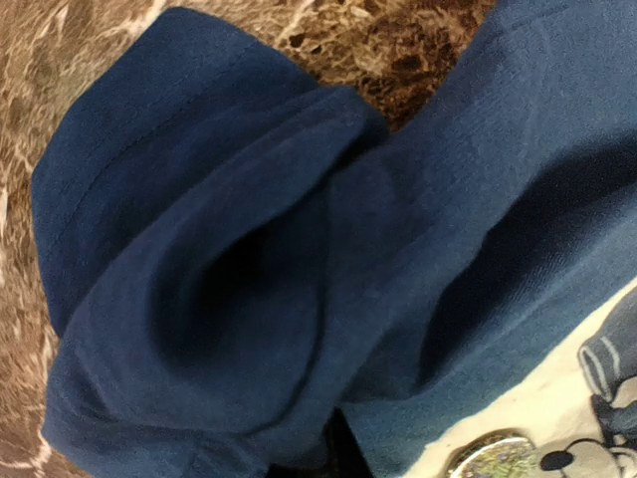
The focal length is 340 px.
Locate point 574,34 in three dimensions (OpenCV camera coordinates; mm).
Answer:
(77, -60, 66)

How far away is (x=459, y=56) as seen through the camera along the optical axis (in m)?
0.075

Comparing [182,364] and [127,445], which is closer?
[182,364]

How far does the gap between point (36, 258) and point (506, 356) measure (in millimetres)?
166

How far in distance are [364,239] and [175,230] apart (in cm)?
4.2

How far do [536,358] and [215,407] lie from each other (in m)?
0.101

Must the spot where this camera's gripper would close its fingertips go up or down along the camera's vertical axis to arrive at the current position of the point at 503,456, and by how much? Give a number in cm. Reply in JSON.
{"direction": "down", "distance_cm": 3.4}

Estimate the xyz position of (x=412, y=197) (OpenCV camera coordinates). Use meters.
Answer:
(0.022, -0.009, 0.071)

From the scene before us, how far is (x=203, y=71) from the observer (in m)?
0.078

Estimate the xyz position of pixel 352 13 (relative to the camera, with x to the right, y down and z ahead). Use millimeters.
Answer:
(11, -58, 74)

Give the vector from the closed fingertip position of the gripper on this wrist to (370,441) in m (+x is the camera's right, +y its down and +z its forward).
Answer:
(0.018, 0.014, 0.009)

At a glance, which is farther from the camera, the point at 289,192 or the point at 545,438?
the point at 545,438

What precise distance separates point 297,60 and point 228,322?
0.066 metres

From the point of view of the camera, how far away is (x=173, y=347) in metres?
0.070

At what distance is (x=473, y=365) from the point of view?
9.1 cm

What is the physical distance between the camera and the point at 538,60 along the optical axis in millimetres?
67

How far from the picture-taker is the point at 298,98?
0.251 feet

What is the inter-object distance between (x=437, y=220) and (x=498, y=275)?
0.028 m

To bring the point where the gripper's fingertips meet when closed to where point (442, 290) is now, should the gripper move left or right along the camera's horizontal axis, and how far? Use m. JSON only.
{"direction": "right", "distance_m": 0.031}

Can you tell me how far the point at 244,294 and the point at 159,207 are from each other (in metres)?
0.032

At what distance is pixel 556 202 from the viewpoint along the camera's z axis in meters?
0.078

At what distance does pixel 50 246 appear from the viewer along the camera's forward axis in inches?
3.50

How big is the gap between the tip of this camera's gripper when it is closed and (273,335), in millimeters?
39

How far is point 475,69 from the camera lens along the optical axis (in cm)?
6.6
